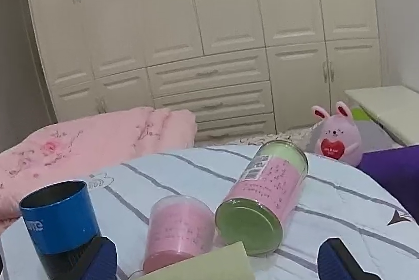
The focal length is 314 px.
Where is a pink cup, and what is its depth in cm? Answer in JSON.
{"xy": [178, 234], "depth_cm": 25.2}
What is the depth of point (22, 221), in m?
0.418
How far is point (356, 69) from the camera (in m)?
1.895
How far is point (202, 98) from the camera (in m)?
2.046
